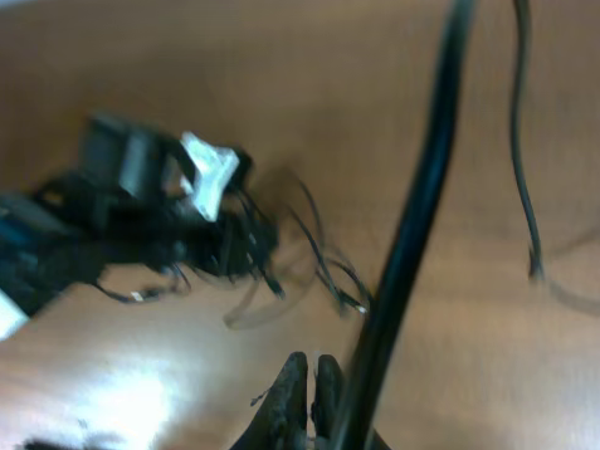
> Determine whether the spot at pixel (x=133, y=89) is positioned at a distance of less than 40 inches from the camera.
Yes.
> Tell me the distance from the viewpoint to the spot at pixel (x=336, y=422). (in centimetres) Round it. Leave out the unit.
6
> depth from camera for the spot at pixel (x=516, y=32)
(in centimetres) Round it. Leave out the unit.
42
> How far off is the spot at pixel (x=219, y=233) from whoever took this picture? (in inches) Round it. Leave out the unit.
16
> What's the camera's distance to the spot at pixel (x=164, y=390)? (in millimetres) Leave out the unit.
551
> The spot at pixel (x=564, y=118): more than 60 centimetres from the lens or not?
No.
